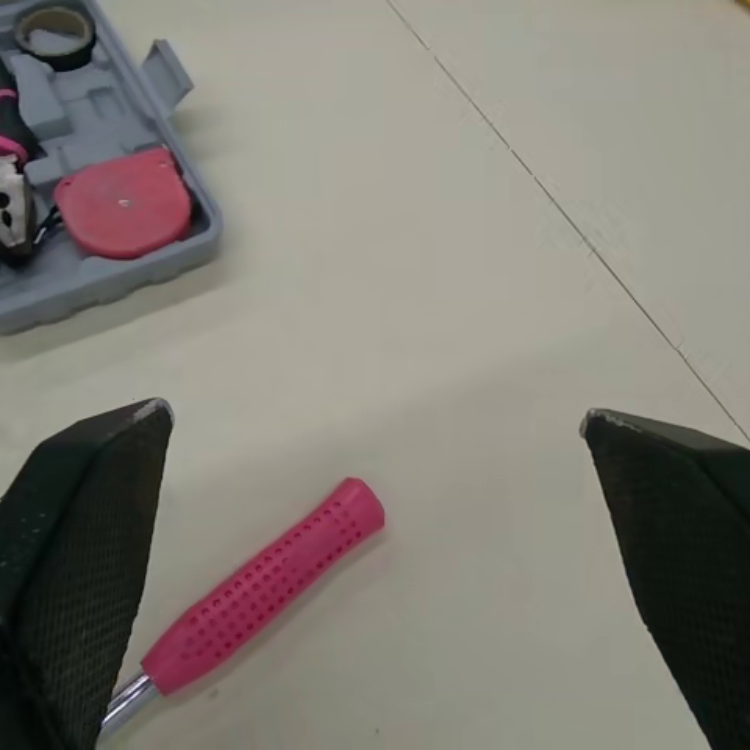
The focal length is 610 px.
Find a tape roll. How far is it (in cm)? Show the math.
Position in the image: (78, 30)
Edge pixels: (16, 39), (96, 39)
Apparent size = 96 − 16 = 80 px
True size ≈ 4.3 cm
Distance = focal length × true size / apparent size = 610 × 4.3 / 80 = 32.8 cm
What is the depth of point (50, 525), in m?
0.061
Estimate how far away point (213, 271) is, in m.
0.289
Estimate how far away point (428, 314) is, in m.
0.292
